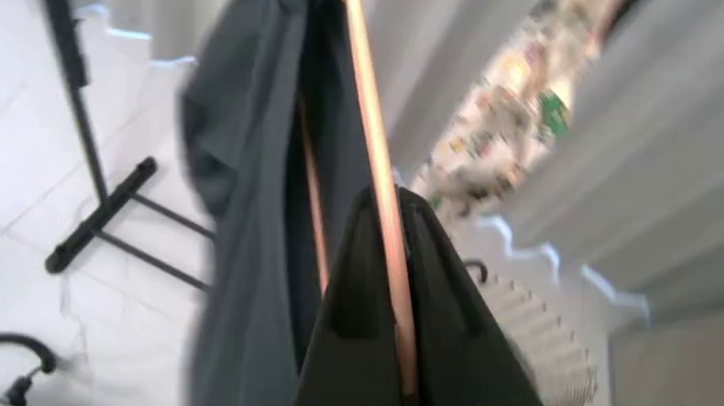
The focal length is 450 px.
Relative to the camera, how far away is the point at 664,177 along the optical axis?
1.227 meters

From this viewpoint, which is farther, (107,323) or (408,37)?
(408,37)

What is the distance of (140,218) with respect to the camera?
1.186 meters

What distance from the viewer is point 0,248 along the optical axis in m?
1.024

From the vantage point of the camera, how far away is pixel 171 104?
56.24 inches

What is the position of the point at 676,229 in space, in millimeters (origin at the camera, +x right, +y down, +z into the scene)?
(951, 82, 1339)

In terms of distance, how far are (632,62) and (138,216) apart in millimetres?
1306

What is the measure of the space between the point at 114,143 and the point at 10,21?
0.584m

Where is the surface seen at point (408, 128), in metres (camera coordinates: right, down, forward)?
(0.143, -0.230, 1.367)

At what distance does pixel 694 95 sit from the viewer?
41.46 inches

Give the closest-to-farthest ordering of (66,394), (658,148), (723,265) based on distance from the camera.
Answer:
(66,394)
(658,148)
(723,265)

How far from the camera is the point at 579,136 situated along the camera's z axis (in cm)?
122.8

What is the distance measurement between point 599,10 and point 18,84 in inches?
60.05

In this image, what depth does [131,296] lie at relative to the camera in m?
1.070

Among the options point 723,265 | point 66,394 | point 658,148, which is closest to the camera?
point 66,394

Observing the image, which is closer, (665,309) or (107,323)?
(107,323)

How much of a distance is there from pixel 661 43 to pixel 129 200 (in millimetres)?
1374

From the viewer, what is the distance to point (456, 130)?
26.73 inches

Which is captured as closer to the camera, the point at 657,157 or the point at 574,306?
the point at 657,157

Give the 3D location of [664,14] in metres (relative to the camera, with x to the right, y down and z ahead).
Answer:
(0.644, -0.402, 0.952)

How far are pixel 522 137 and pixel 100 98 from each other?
4.532ft

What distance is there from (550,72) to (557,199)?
108.4cm

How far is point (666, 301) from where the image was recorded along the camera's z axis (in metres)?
1.581
